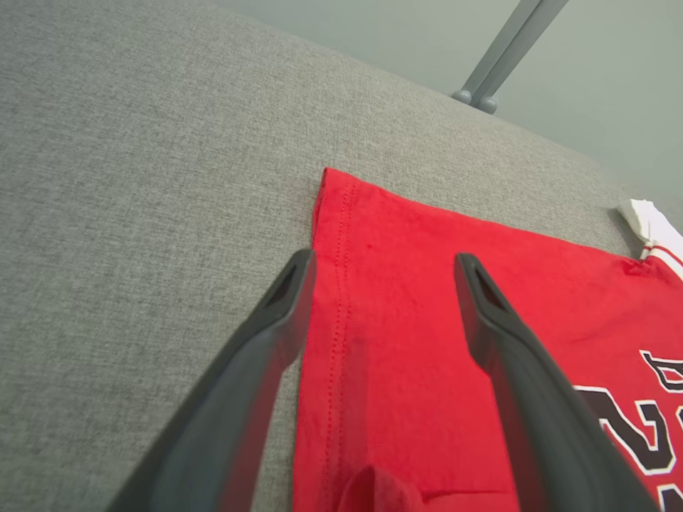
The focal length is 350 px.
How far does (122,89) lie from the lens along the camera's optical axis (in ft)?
0.595

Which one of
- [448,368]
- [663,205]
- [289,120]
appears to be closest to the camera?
[448,368]

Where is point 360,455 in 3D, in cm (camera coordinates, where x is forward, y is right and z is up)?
(13.0, 0.7, -7.4)

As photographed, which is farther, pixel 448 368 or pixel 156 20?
pixel 156 20

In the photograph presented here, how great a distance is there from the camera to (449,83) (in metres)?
0.559

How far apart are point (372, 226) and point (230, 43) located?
16.1cm

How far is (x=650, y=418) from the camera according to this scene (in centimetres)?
18.0

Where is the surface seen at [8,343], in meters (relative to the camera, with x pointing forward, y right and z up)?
(0.117, -0.106, -0.028)

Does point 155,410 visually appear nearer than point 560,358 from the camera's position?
Yes

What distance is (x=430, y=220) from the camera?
0.199 m

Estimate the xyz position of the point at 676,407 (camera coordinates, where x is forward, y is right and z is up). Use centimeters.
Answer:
(19.0, 20.5, -9.4)

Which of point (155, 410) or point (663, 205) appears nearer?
point (155, 410)

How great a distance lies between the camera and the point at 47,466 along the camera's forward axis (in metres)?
0.106

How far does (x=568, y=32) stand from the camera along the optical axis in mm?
518

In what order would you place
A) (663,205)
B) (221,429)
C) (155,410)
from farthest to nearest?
1. (663,205)
2. (155,410)
3. (221,429)

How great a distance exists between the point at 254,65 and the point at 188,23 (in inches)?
2.05

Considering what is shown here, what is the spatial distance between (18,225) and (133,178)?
44 mm

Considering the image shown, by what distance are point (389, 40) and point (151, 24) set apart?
0.390m

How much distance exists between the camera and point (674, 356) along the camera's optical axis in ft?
0.699

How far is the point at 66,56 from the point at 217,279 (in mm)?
147

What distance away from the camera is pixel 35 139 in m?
0.153

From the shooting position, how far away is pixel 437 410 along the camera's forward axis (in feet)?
0.483

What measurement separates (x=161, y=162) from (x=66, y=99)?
55 millimetres
